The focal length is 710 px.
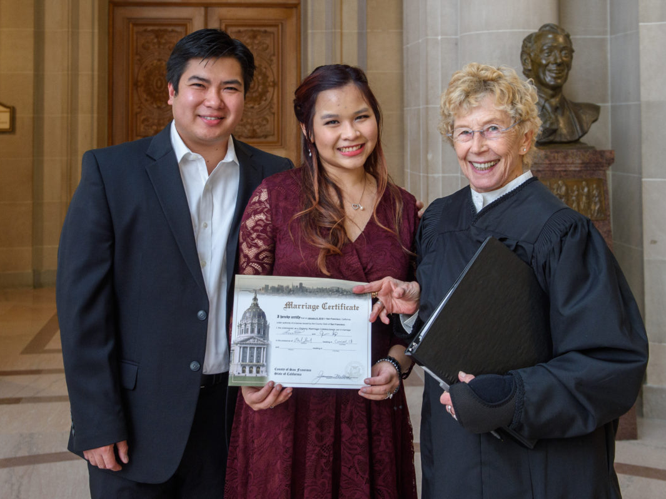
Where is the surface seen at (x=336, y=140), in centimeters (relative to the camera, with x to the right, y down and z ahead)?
(1, -31, 203)

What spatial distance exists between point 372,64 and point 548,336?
637cm

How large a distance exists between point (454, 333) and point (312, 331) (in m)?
0.42

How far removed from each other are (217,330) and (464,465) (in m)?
0.85

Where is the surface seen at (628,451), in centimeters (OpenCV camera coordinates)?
(170, 116, 406)

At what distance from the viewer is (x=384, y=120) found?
293 inches

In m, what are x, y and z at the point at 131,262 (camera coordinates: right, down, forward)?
(-0.58, 0.04, 2.04)

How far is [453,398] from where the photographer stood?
5.16 feet

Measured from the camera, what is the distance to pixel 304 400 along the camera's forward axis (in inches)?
80.1

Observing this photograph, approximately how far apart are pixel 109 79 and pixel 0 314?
3.12m

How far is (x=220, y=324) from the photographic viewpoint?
2.15 meters

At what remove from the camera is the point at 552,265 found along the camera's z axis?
160cm

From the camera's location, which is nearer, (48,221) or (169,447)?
(169,447)

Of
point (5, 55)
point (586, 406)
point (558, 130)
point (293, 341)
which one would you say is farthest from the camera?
point (5, 55)

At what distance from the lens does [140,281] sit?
204 centimetres

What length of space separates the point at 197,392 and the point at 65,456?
227 centimetres

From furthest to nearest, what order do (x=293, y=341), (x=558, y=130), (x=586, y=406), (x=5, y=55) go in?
(x=5, y=55), (x=558, y=130), (x=293, y=341), (x=586, y=406)

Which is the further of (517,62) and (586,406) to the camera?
(517,62)

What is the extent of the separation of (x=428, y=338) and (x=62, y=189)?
778cm

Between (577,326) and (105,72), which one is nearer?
(577,326)

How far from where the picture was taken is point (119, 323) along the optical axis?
206 cm

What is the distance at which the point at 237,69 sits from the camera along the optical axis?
2160 millimetres

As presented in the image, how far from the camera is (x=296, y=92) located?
2.09 meters
